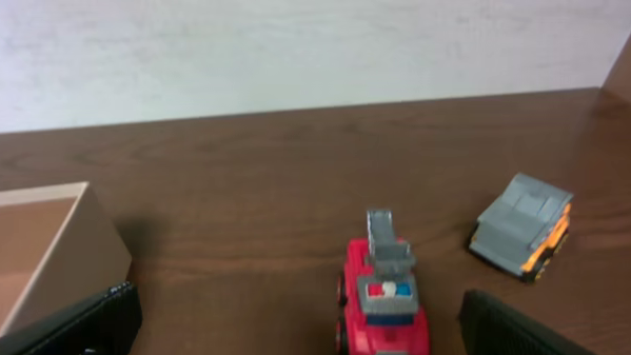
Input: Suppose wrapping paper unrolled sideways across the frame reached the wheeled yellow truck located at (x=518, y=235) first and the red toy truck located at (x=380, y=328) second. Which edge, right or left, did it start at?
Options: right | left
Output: right
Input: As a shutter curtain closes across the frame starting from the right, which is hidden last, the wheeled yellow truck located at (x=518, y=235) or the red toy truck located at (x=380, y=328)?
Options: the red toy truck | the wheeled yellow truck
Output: the red toy truck
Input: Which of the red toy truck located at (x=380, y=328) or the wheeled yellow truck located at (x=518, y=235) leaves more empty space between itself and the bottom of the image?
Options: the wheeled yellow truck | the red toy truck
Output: the wheeled yellow truck
